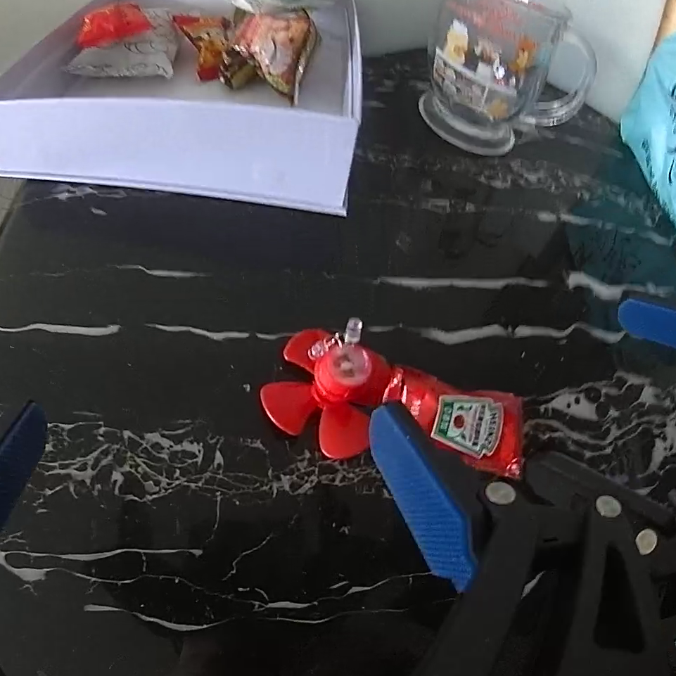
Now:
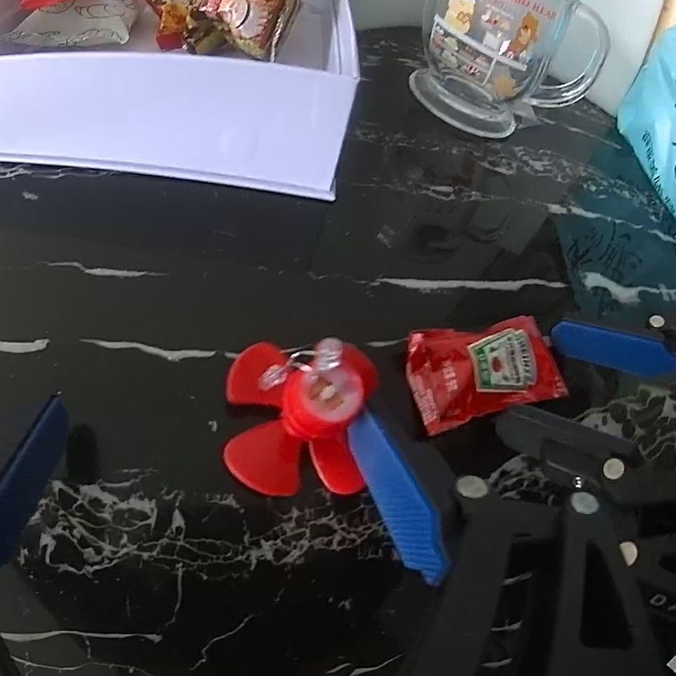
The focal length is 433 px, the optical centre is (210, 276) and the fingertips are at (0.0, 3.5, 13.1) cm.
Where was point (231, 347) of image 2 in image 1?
[262, 330]
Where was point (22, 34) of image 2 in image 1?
[78, 66]
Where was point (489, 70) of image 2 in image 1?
[484, 97]
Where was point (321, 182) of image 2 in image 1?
[335, 201]
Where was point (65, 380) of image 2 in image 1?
[131, 357]
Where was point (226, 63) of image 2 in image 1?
[256, 110]
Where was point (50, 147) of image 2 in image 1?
[111, 170]
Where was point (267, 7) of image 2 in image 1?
[291, 47]
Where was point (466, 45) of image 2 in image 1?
[462, 75]
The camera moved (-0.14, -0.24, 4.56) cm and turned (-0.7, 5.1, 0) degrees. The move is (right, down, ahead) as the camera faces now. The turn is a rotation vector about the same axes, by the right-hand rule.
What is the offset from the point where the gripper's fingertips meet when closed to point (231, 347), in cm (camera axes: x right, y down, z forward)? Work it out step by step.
Same point in image 1: (262, 330)
Lens distortion: small
With the camera's turn undone = (262, 330) rotated by (0.7, -5.1, 0) degrees = (223, 324)
Disparity in y = 324 - 347 = -23 px
Pixels from centre = 324 - 276 = 48 px
Depth = (focal length · move down - pixels from centre · move ahead) / disparity = (433 · (-0.24) - 48 · 4.56) / (-23) = (-103.92 - 218.88) / (-23) = -322.8 / (-23) = 14.0 cm
Right of the camera = (x - centre x) · depth / focal length = (231 - 210) · 14.0 / 433 = 0.7 cm
Down from the camera = (y - centre y) · depth / focal length = (347 - 276) · 14.0 / 433 = 2.3 cm
Offset = (right, down, depth) - fingertips = (0.7, 2.3, 14.0) - (0.0, 3.5, 13.1) = (0.7, -1.2, 0.9) cm
Would the fingertips close on that exact spot? maybe
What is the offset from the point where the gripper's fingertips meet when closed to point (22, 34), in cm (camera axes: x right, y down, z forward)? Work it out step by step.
Same point in image 1: (78, 66)
Lens distortion: too large to triangulate
Estimated depth ≈ 23.7 cm
Right of the camera ≈ -12.6 cm
Down from the camera ≈ -16.2 cm
Offset = (right, down, depth) - fingertips = (-12.6, -16.2, 23.7) - (0.0, 3.5, 13.1) = (-12.6, -19.7, 10.6) cm
Would the fingertips close on that exact spot? no
